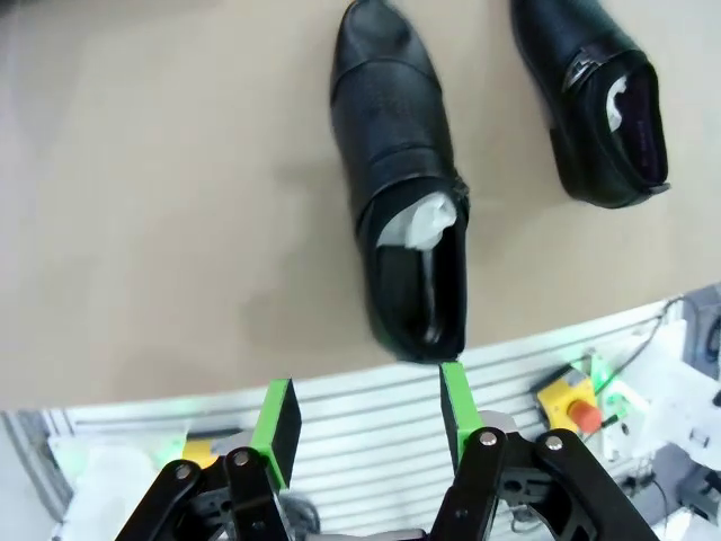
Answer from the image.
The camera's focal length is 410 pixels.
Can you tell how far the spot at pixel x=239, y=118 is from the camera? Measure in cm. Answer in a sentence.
The depth is 29.2 cm.
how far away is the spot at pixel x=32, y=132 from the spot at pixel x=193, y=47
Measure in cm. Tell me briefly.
Somewhere around 16.6 cm.
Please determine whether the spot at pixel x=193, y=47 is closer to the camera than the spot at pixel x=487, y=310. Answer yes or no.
Yes.
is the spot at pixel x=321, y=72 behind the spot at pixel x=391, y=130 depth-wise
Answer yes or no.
Yes.
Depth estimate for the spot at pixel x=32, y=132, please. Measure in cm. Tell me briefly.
25.9 cm, roughly.
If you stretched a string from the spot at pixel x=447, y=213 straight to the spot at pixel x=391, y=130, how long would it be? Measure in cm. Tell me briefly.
Roughly 6.4 cm in a straight line.
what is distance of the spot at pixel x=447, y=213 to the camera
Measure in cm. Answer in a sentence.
I'd say 24.4 cm.
